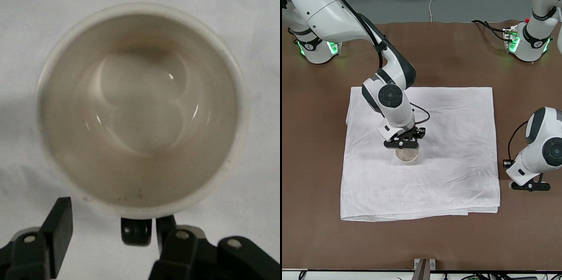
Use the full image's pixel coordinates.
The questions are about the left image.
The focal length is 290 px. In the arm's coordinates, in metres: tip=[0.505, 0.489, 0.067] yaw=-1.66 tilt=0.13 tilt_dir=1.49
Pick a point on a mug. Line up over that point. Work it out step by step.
Mug: at (141, 109)
Going straight down, the gripper lands at: (125, 179)
Gap right in the picture: about 0.013 m
Gap up in the picture: about 0.053 m
Picture right, in the arm's axes = (cos(yaw), sin(yaw)) = (cos(-1.66), sin(-1.66)) = (-0.089, -0.996)
Picture up, in the arm's axes = (-sin(yaw), cos(yaw)) = (0.996, -0.089)
Move = gap right * picture right + gap up * picture up = 0.013 * (-0.089, -0.996) + 0.053 * (0.996, -0.089) = (0.052, -0.018) m
Target = tip + move = (0.505, 0.489) + (0.052, -0.018) = (0.557, 0.471) m
Distance to move = sqrt(0.052^2 + (-0.018)^2) = 0.055 m
Lined up before the move (within 0.02 m)? 0.055 >= 0.02, so no
